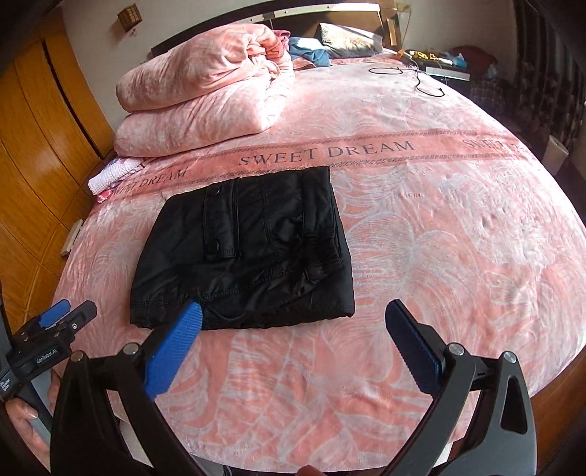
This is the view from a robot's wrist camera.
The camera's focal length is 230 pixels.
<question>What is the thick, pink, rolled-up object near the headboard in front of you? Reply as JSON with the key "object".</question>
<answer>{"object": "comforter"}</answer>
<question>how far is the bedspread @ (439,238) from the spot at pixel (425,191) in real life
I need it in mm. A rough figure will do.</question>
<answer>Roughly 106 mm.</answer>
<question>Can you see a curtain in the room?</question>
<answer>Yes, a dark curtain hangs at the right side of the room.</answer>
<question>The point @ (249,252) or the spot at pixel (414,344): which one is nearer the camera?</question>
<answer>The spot at pixel (414,344).</answer>
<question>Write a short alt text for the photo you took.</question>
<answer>A robot gripper reaches over a bed in a bedroom, with a folded garment lying on the covers.</answer>
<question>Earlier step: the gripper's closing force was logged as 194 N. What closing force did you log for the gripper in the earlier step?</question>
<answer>194 N</answer>
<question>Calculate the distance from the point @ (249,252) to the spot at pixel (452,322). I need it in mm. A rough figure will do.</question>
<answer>Roughly 276 mm.</answer>
